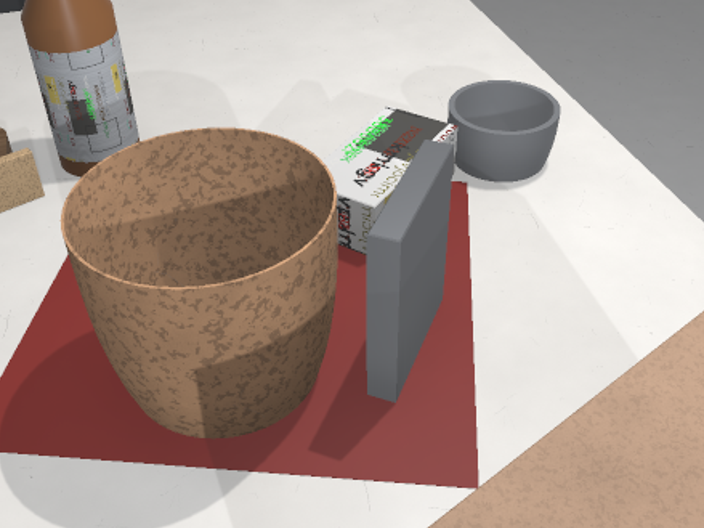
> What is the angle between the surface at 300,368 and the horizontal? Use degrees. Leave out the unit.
81
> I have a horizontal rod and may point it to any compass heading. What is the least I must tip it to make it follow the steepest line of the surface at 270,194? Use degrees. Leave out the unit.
88
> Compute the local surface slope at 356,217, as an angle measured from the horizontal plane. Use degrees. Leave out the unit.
90
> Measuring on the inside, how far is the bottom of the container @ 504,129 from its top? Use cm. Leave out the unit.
4
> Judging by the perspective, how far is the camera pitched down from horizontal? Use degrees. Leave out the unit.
40
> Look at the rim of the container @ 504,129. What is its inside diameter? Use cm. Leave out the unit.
8
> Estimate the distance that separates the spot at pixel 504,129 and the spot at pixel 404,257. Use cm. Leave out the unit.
32
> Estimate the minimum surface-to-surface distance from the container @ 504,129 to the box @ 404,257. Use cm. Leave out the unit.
14
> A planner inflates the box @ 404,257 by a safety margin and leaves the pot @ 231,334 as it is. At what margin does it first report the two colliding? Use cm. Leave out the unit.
2
